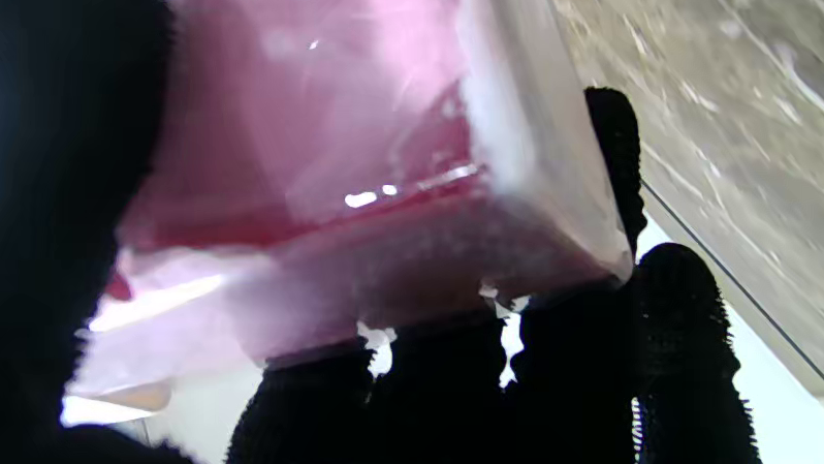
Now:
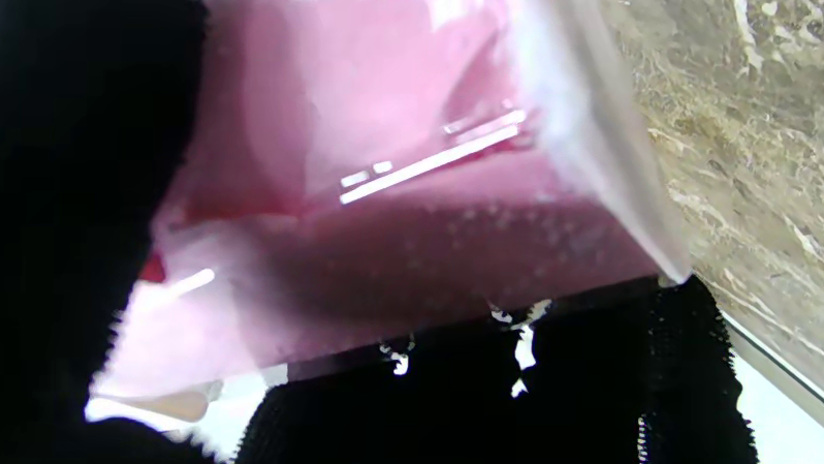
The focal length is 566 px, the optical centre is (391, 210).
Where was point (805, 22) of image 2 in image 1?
out of view
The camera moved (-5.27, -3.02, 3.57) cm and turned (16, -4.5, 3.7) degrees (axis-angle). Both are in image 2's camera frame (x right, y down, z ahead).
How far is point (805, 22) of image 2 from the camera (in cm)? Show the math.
In image 1: out of view, so can't triangulate
Depth by eye: about 19.8 cm
